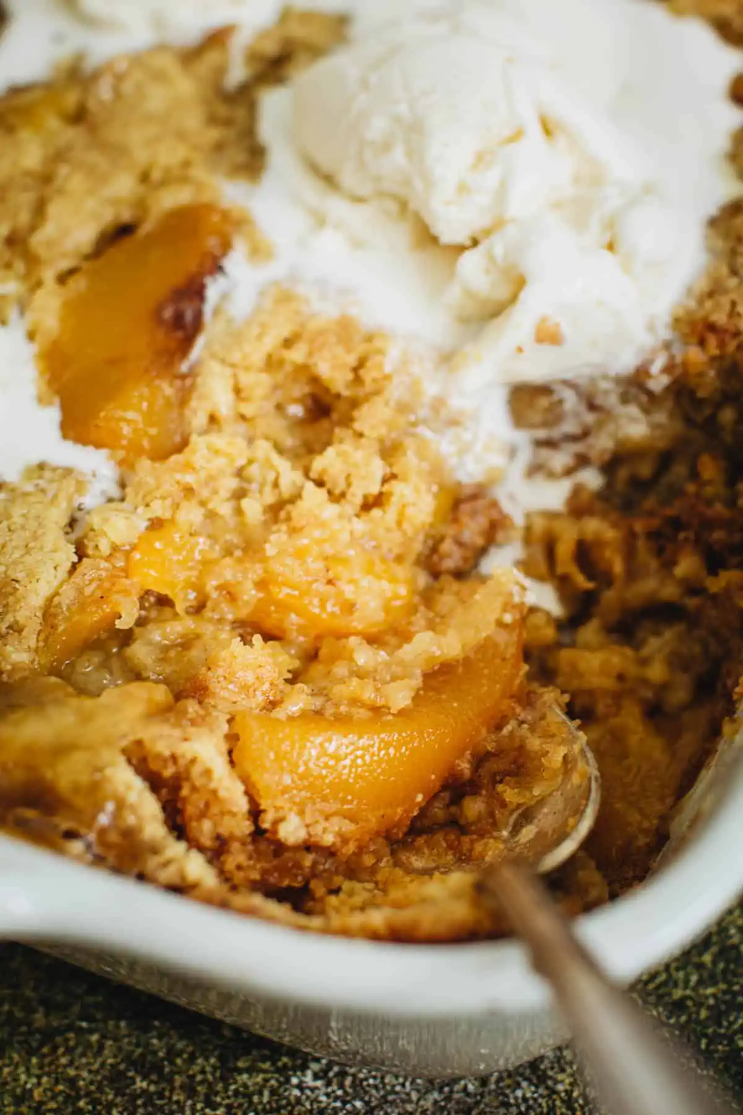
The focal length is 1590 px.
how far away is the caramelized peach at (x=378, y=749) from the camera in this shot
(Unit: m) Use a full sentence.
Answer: The depth of the caramelized peach at (x=378, y=749) is 0.283 metres.
